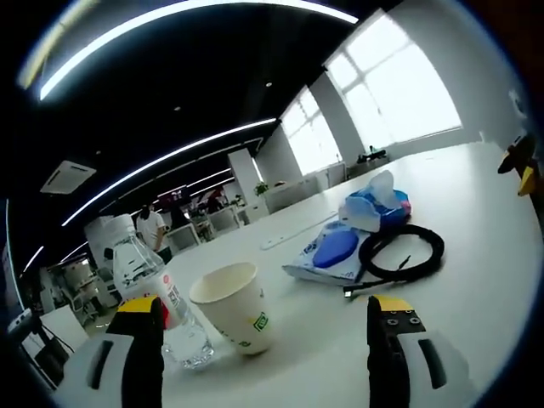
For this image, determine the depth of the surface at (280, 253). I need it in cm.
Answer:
Looking through the camera, the surface at (280, 253) is about 43.5 cm away.
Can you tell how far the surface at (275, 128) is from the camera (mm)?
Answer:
The distance between the lens and the surface at (275, 128) is 4435 mm.
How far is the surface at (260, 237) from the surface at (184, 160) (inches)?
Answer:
The direct distance between the surface at (260, 237) and the surface at (184, 160) works out to 164.0 in.
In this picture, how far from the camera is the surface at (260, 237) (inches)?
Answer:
Looking through the camera, the surface at (260, 237) is about 26.2 in away.
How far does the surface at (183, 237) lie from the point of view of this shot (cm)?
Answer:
From the lens, the surface at (183, 237) is about 213.8 cm away.
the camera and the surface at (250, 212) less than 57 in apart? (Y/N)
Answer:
N
